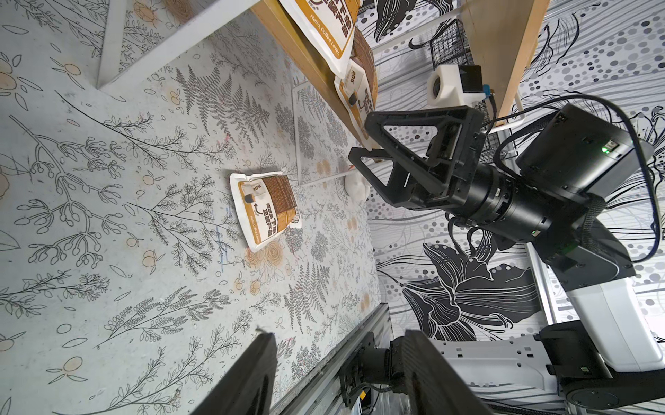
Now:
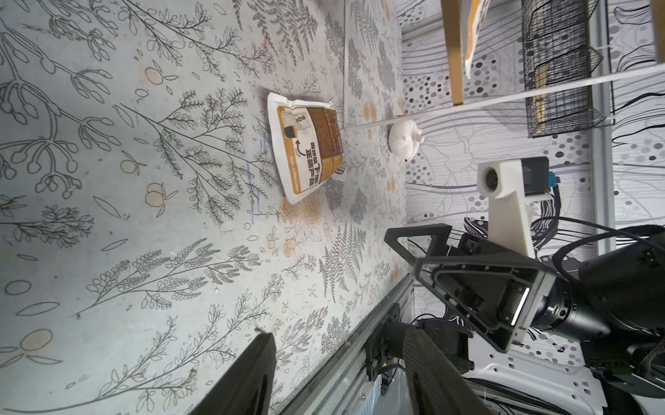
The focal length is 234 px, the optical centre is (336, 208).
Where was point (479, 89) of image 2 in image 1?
[416, 136]
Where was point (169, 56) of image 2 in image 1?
[158, 165]
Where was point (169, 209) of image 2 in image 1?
[159, 267]
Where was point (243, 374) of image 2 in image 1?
on the gripper
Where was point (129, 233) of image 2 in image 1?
[131, 287]
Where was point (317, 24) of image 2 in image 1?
[269, 114]
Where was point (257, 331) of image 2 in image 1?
[230, 359]
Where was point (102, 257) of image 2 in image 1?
[114, 305]
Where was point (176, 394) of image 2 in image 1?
[164, 409]
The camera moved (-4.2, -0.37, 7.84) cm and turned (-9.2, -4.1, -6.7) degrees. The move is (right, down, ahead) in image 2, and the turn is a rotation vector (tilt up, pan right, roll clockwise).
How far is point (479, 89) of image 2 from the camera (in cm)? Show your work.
Same point in image 1: (416, 136)
Lens distortion: small, but non-square pixels can throw off triangulation
Depth ≈ 68.8 cm
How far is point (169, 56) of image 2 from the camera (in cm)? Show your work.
Same point in image 1: (158, 165)
Lens distortion: small, but non-square pixels can throw off triangulation
Depth ≈ 14.9 cm
